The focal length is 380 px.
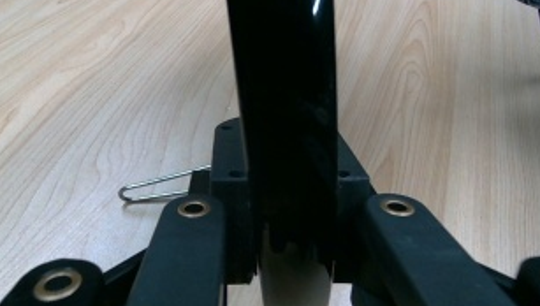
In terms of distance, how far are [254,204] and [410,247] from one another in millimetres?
29

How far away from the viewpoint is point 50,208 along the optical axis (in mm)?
193

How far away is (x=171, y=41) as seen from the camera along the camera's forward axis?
301mm

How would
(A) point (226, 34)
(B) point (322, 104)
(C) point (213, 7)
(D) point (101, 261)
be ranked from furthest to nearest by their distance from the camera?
(C) point (213, 7), (A) point (226, 34), (D) point (101, 261), (B) point (322, 104)

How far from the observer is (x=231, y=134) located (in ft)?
0.365

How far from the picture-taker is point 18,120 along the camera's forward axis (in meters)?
0.227

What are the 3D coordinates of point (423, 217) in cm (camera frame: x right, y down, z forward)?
(3.0, 1.3, 7.6)

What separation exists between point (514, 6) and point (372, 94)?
0.853 feet

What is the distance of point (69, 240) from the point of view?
18.4cm

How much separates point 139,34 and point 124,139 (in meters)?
0.114

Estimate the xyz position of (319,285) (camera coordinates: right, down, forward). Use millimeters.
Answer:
(10, 28, 80)

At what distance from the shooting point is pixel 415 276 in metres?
0.060

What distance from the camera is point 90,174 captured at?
0.690 feet

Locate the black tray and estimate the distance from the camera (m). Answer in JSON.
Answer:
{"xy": [287, 55], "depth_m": 0.062}

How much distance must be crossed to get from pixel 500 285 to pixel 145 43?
28.8 cm

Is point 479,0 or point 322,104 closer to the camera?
point 322,104

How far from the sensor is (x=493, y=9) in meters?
0.420

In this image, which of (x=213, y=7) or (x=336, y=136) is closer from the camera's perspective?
(x=336, y=136)
